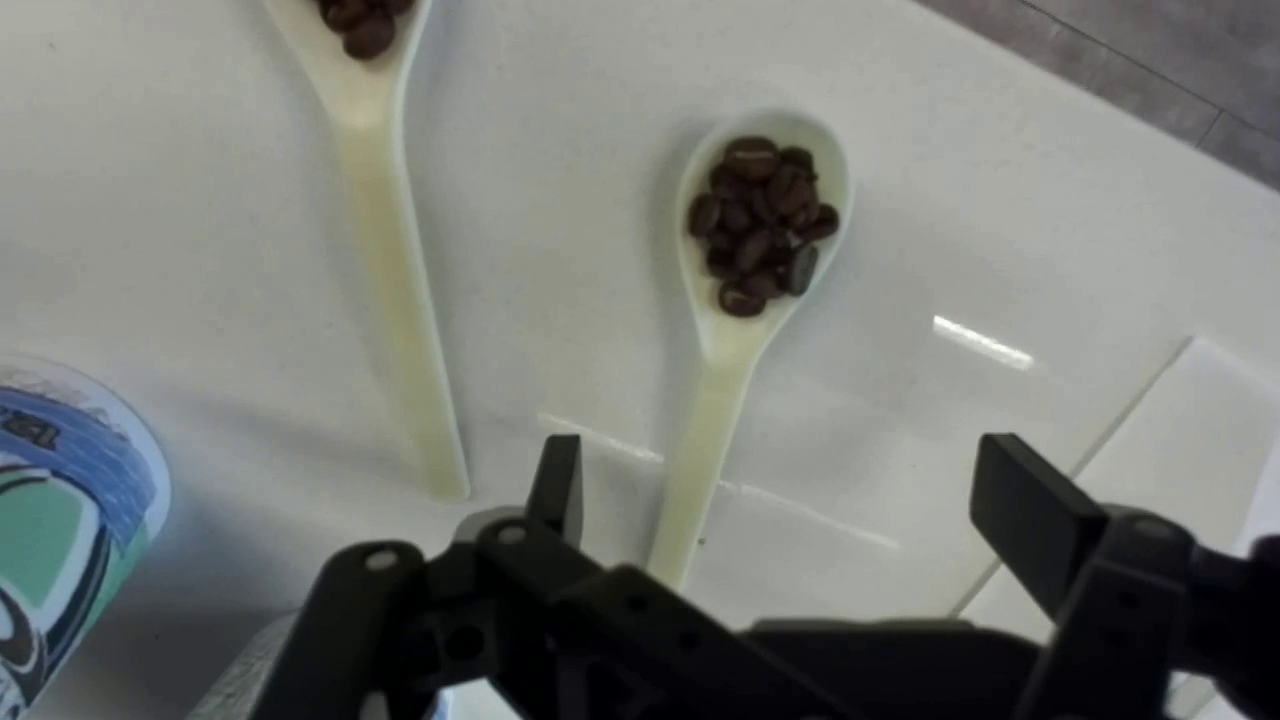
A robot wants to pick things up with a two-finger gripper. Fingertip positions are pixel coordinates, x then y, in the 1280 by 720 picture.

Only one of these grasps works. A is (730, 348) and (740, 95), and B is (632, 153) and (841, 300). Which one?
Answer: A

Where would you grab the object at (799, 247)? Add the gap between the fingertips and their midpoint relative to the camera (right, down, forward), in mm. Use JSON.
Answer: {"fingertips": [[734, 388], [780, 41]], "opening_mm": 76, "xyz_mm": [24, -29, 160]}

